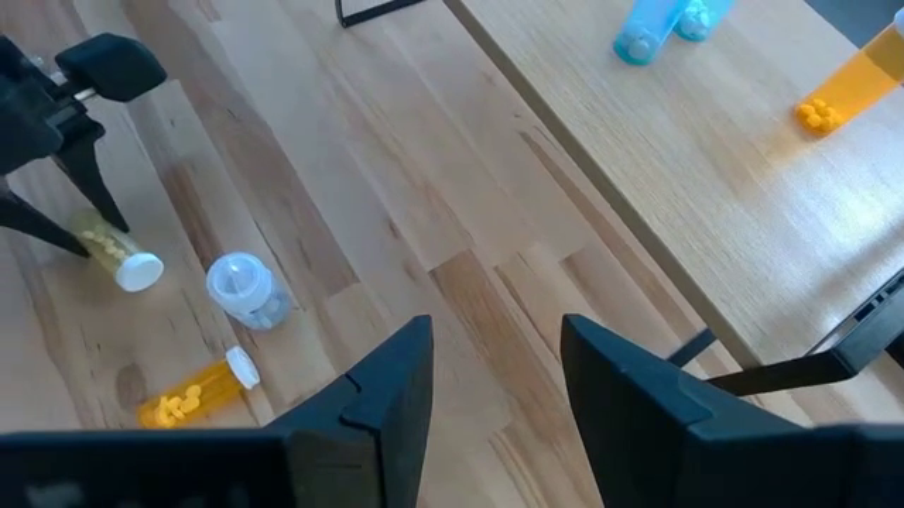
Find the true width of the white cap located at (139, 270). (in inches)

Roughly 1.1 inches.

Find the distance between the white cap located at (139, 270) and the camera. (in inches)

About 11.7 inches.

